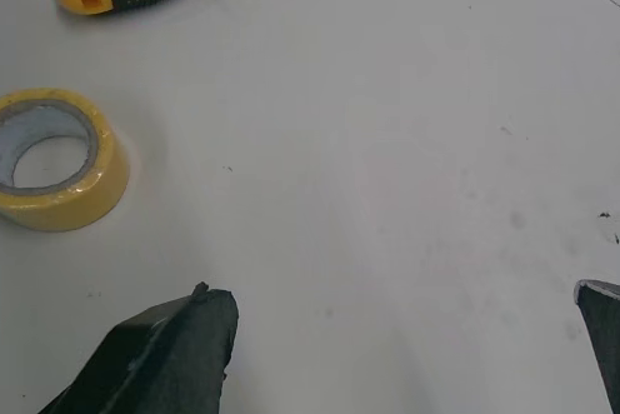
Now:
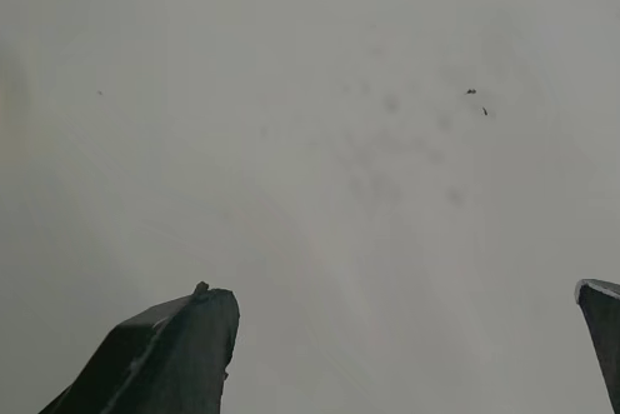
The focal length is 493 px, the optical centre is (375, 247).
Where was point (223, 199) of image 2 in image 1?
[328, 310]
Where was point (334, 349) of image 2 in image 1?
out of view
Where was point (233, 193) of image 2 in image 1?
[339, 305]
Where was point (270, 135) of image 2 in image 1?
[386, 247]
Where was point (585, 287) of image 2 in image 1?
on the gripper
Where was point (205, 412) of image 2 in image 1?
on the gripper
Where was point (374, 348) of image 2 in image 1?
out of view
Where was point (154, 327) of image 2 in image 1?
on the gripper
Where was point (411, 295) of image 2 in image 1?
out of view
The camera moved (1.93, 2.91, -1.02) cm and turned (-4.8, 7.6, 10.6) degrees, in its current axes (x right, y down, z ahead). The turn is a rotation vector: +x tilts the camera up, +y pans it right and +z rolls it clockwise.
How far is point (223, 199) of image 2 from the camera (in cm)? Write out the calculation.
In image 1: (328, 310)
Lens distortion: small
Without the rotation = (328, 310) rotated by (4.8, -7.6, -10.6) degrees = (271, 283)
Shift in y = 283 - 199 = 84 px
Pixels from centre = 283 - 247 = 36 px
Depth = (focal length · move down - pixels from centre · move ahead) / shift = (493 · 2.91 - 36 · (-1.02)) / 84 = (1434.63 - (-36.72)) / 84 = 1471.35 / 84 = 17.5 cm
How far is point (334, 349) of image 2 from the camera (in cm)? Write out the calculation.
In image 1: out of view, so can't triangulate
Estimated depth ≈ 16.5 cm
